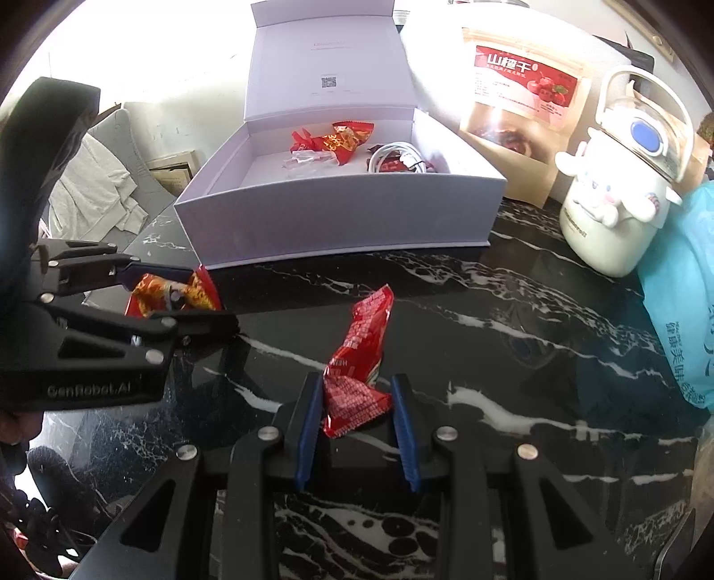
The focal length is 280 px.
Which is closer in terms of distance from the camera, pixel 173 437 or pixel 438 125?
pixel 173 437

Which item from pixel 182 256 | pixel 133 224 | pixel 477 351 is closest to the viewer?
pixel 477 351

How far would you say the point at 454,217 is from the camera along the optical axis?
172 mm

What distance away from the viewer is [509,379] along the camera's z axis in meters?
0.129

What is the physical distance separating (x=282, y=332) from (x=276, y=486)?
97mm

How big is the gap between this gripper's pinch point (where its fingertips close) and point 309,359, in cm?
2.9

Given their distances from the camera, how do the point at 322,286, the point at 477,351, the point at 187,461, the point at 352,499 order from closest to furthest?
the point at 187,461
the point at 352,499
the point at 477,351
the point at 322,286

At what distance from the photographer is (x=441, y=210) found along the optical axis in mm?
167

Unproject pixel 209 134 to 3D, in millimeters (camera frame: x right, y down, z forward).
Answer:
(-432, -520, 609)

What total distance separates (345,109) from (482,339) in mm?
309

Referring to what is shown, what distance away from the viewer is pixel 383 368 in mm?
137

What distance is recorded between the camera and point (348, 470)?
107 mm

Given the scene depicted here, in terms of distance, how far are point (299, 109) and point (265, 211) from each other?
0.222m

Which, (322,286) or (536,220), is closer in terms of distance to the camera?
(322,286)

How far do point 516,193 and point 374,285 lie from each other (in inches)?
7.92

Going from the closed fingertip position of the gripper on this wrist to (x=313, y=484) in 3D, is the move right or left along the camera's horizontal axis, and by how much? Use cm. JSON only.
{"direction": "left", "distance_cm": 2.0}

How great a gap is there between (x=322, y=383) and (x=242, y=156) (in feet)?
0.922

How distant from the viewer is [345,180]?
145mm

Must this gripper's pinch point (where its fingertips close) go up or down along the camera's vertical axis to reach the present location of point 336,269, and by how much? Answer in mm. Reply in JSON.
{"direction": "up", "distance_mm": 62}

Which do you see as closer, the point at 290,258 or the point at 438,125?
the point at 290,258

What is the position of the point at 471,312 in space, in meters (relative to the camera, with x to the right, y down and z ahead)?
(0.071, 0.002, 0.157)

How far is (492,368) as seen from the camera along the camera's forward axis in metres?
0.134

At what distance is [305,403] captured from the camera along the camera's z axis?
3.61 inches

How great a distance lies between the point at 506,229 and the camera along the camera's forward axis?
0.209 metres

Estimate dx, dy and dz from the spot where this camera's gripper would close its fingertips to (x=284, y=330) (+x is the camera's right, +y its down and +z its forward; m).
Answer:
(-0.041, -0.024, 0.023)

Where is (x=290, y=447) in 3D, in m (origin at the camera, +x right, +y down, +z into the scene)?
(-0.019, 0.041, 0.072)

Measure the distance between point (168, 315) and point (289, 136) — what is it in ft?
0.976
